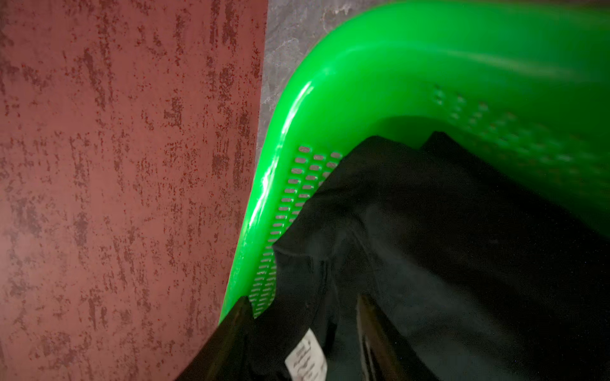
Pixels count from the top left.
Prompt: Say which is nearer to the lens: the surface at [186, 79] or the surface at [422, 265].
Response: The surface at [422, 265]

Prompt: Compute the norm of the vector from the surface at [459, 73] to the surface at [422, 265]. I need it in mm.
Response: 78 mm

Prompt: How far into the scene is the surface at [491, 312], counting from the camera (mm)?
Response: 88 mm

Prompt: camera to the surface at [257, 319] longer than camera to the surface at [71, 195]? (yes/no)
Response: No

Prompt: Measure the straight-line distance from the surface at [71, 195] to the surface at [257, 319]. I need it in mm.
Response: 314 mm

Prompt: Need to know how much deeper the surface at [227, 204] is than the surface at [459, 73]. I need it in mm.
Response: 372 mm

